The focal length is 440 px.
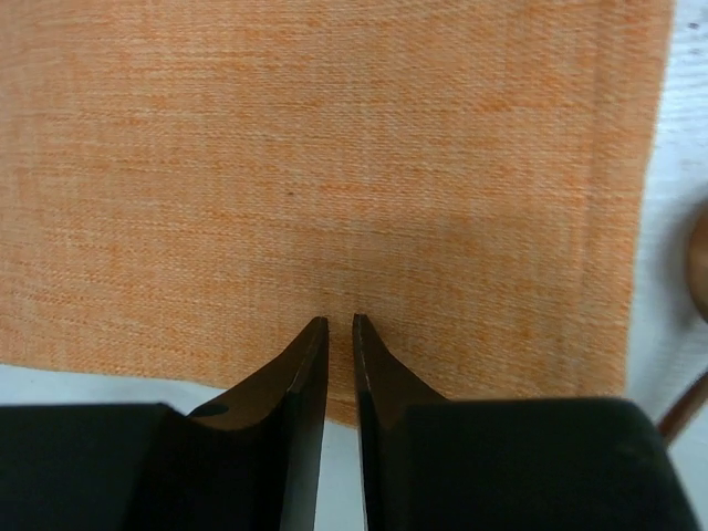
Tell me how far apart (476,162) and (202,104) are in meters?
0.10

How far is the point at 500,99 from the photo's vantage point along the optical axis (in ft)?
0.41

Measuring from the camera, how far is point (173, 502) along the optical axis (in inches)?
1.48

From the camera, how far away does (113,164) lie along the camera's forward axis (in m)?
0.17

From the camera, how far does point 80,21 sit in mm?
167

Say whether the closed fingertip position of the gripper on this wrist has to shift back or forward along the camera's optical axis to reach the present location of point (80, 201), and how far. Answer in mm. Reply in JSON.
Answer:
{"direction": "forward", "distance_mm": 25}

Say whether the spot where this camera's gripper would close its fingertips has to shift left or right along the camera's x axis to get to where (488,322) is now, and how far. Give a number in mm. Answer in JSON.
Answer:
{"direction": "right", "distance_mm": 47}

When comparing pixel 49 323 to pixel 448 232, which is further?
pixel 49 323

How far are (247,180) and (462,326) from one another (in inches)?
3.57

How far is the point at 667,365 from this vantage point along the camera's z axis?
133 mm

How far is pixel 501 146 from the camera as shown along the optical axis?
0.425ft

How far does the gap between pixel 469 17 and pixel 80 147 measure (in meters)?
0.15

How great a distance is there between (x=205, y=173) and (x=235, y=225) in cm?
2.3

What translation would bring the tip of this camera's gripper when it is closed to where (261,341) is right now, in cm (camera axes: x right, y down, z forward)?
(-2.9, 0.7, 1.0)

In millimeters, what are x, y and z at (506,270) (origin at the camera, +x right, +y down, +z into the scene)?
(46, 1, 134)

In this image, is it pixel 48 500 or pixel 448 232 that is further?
pixel 448 232

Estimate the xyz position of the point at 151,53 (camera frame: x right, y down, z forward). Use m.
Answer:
(-0.077, -0.081, 0.162)

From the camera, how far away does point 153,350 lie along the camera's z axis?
17.2cm

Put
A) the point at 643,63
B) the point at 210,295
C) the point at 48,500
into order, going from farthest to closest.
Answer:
the point at 210,295 > the point at 643,63 > the point at 48,500

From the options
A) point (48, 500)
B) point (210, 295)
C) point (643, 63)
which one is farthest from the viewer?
point (210, 295)

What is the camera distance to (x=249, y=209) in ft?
0.52

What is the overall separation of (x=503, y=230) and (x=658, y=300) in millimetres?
51

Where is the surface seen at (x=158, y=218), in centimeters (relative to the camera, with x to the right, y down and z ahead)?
(-7.5, -1.9, 16.6)

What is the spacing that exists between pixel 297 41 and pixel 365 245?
0.236 feet

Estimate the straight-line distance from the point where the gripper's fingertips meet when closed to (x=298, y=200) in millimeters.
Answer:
45

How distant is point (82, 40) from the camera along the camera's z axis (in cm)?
16.8
